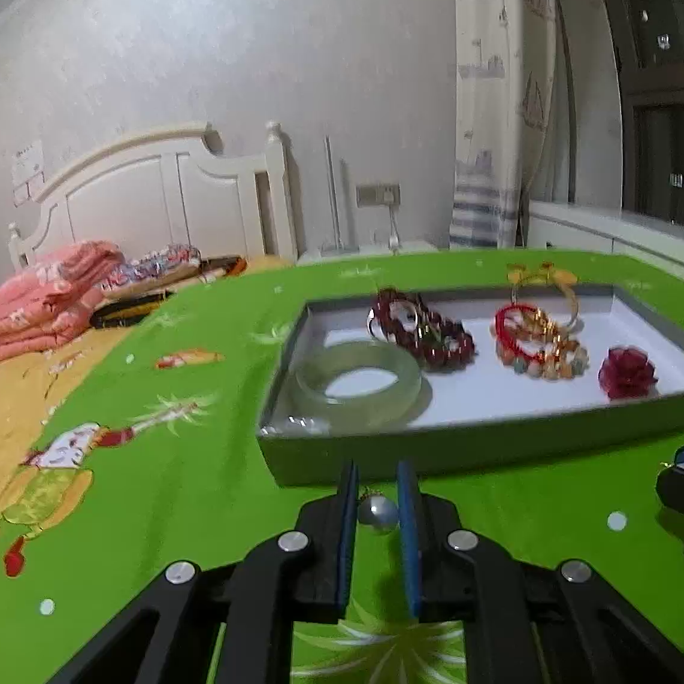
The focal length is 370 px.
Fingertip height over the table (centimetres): 3.2
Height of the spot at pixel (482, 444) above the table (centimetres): 1.8
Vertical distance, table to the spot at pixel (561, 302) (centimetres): 1.8
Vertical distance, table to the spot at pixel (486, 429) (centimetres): 2.7
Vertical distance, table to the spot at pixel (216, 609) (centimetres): 5.6
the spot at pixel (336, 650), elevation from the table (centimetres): 0.0
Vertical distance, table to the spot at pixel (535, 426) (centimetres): 2.6
